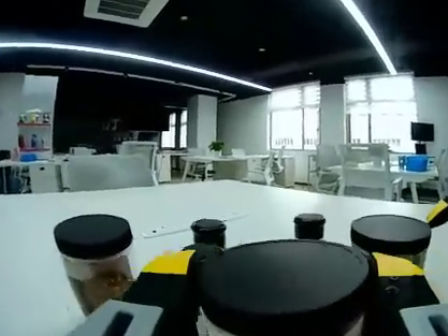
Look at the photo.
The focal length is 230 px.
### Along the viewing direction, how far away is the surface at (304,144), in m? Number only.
5.067

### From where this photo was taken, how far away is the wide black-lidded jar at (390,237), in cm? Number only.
14.1

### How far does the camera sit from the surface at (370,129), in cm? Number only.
379.9

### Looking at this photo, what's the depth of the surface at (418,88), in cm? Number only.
294.6

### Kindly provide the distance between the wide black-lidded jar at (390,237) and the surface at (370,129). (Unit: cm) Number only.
465.1

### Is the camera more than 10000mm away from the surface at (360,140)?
No.

